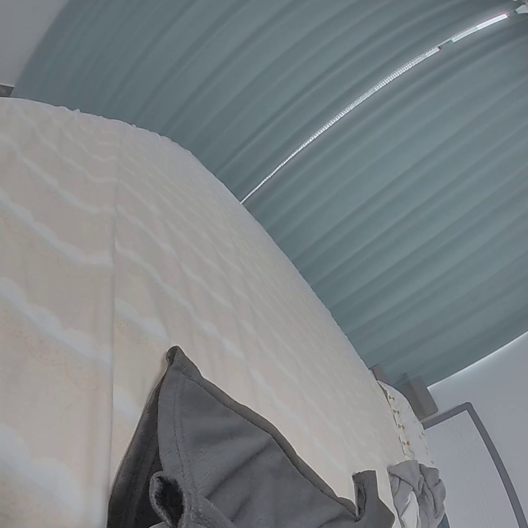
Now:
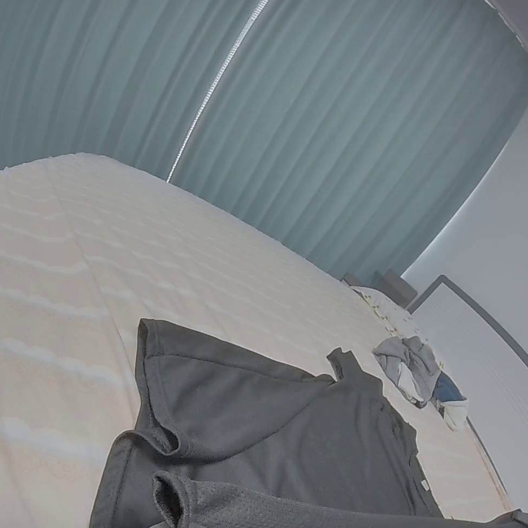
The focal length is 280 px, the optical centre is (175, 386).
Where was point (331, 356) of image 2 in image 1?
[357, 477]
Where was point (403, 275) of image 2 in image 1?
[431, 387]
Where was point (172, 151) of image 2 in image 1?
[258, 175]
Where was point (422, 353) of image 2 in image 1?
[435, 490]
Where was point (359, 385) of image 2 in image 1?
[375, 525]
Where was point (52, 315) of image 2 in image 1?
[15, 326]
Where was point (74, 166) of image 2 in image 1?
[154, 144]
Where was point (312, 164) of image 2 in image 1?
[390, 245]
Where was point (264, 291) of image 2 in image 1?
[311, 369]
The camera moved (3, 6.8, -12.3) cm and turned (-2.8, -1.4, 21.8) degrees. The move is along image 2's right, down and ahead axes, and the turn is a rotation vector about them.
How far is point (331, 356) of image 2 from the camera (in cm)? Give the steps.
In image 1: (357, 477)
Lens distortion: too large to triangulate
Depth by eye: about 53.2 cm
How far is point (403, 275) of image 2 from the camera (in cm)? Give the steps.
In image 1: (431, 387)
Lens distortion: too large to triangulate
Depth by eye: about 158.6 cm
